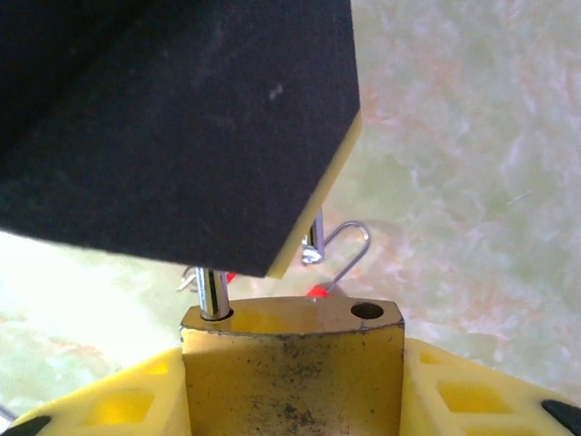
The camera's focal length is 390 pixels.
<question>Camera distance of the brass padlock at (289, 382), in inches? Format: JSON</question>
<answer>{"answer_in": 3.0}</answer>
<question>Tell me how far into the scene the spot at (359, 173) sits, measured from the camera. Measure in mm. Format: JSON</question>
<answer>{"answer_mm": 312}</answer>
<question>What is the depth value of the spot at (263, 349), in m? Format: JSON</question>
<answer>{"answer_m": 0.076}</answer>
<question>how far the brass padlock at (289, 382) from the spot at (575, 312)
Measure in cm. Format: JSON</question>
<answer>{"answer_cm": 41.3}</answer>
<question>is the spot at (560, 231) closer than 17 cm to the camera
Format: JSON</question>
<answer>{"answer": false}</answer>
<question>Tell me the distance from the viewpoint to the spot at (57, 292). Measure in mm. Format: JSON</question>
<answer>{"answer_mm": 271}</answer>
